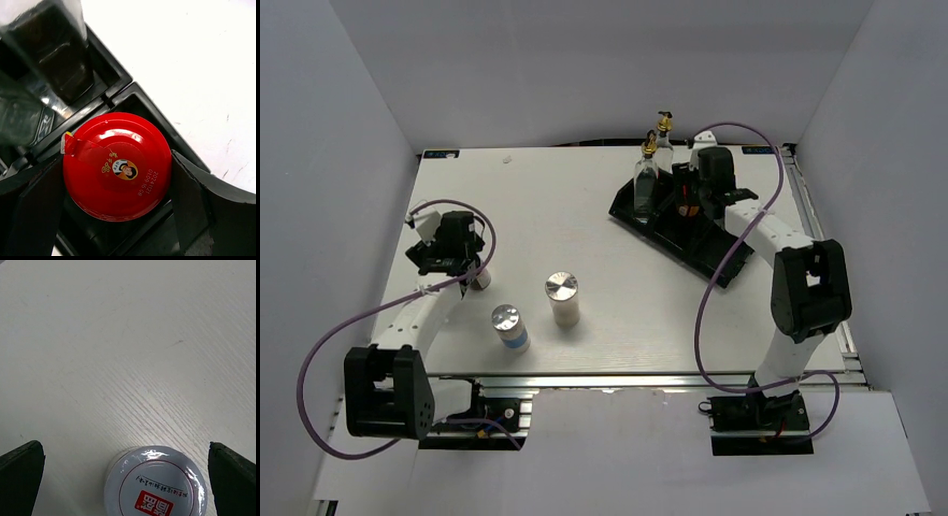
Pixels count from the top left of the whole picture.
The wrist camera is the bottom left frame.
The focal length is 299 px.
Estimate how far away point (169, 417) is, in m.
0.28
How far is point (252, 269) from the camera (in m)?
0.30
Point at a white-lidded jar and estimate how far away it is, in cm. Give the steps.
Position in the image: (156, 497)
Edge pixels: (104, 498), (207, 498)
Size in the image = 207 − 104 = 103 px
Physical size ≈ 6.0 cm
Distance from the camera = focal length × physical size ÷ size in the image = 299 × 6.0 ÷ 103 = 17.4 cm
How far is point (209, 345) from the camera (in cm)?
28.8
